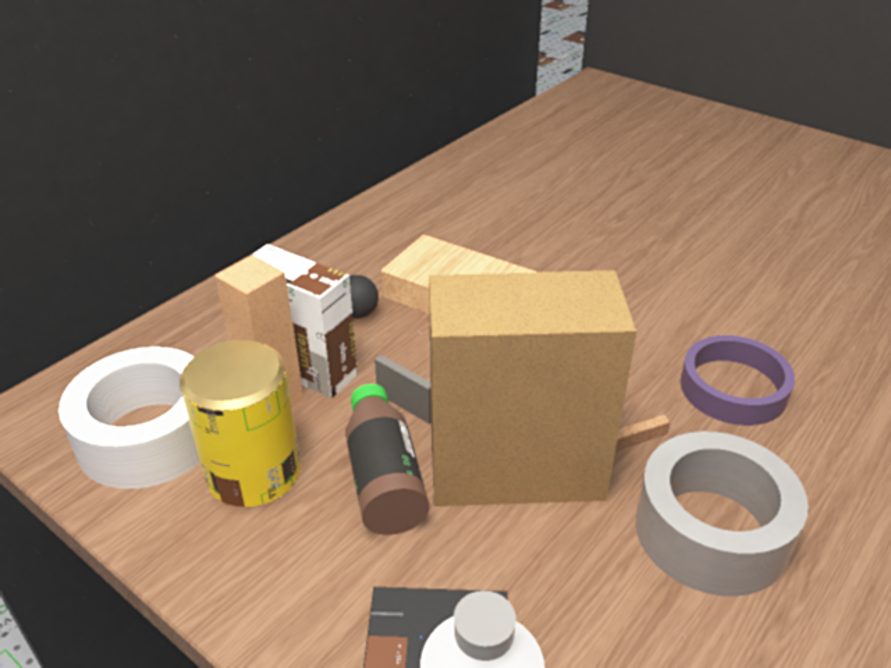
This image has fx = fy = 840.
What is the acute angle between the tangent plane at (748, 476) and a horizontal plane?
90°

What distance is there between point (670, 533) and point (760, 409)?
18.2 centimeters

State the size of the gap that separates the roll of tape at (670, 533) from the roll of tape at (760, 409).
6.5 centimeters

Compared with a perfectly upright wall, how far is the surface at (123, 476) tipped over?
0°

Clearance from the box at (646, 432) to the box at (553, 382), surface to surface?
1.3 centimeters

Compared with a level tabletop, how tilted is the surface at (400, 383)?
90°

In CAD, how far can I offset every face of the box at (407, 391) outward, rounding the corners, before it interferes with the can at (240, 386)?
9.3 centimeters

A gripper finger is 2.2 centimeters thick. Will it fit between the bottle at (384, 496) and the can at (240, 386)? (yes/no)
Yes

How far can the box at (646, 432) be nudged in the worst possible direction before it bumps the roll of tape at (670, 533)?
4.0 centimeters

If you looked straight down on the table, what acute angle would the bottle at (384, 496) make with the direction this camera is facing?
13°

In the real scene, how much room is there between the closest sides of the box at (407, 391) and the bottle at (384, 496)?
1.5 centimeters

